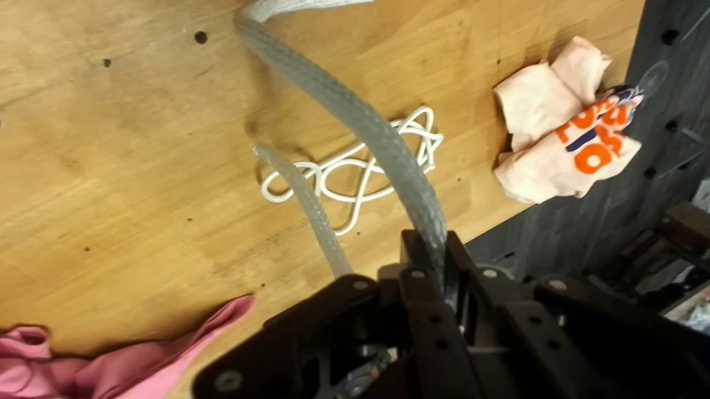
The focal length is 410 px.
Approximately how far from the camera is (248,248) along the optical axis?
1.543 ft

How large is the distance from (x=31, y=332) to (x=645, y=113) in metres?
3.02

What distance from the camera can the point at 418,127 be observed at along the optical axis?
0.46 metres

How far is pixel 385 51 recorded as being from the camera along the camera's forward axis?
39.5cm

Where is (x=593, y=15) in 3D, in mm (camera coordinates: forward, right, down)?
(492, 286, -225)

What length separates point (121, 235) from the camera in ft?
1.28

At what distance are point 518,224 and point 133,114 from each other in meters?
2.58

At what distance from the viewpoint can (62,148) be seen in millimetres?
323

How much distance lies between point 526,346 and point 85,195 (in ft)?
1.25

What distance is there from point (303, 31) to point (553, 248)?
124.09 inches

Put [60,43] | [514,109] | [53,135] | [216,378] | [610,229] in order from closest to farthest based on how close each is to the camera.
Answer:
[216,378] → [60,43] → [53,135] → [514,109] → [610,229]

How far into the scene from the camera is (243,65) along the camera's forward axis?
345mm

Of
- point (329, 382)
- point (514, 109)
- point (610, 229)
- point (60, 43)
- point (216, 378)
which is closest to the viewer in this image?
point (216, 378)

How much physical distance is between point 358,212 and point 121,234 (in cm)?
26.0

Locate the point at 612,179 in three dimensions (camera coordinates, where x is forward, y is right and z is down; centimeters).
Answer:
(281.1, 176.7, -15.3)

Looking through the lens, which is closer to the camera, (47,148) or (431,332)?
(431,332)

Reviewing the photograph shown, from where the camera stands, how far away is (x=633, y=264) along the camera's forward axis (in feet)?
12.79

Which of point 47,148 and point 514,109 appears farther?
point 514,109

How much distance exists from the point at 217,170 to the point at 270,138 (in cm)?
6.0

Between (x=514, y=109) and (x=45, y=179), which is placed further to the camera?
(x=514, y=109)

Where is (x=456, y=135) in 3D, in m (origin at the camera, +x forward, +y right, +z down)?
(0.510, 0.125, -0.083)

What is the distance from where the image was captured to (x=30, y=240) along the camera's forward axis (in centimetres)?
35.4

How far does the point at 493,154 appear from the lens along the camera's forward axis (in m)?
0.57
